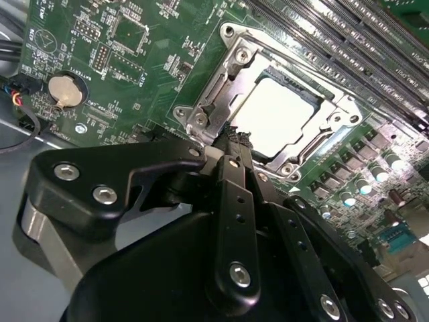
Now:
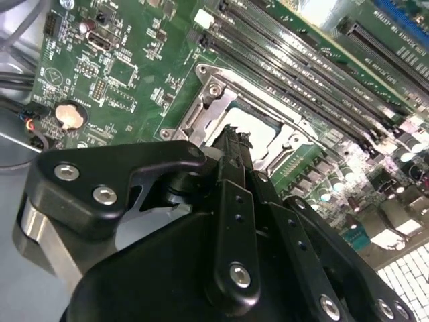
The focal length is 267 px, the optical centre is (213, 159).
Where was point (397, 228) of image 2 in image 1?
out of view
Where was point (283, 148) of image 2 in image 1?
[321, 130]
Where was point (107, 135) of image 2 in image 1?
[110, 115]
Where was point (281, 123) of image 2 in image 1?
[321, 99]
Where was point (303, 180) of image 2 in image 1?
[340, 168]
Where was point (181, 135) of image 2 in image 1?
[199, 114]
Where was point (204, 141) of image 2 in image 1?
[227, 121]
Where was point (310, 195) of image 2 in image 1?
[345, 187]
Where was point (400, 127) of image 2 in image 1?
out of view
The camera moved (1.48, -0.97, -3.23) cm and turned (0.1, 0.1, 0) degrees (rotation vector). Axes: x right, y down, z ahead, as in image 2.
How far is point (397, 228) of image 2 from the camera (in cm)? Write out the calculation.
Same point in image 1: out of view, so can't triangulate
Estimated depth ≈ 20.9 cm
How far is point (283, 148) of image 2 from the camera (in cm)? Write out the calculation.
Same point in image 1: (321, 130)
Lens distortion: small
With the camera's turn undone = (321, 130) rotated by (-0.1, -0.1, 0) degrees = (320, 130)
Parallax in x = 320 − 283 = 37 px
Pixels from centre = 320 − 213 = 107 px
Depth = (focal length × move right − pixels from centre × move ahead) / parallax = (267 × 1.48 − 107 × (-3.23)) / 37 = (395.16 − (-345.61)) / 37 = 740.77 / 37 = 20.0 cm
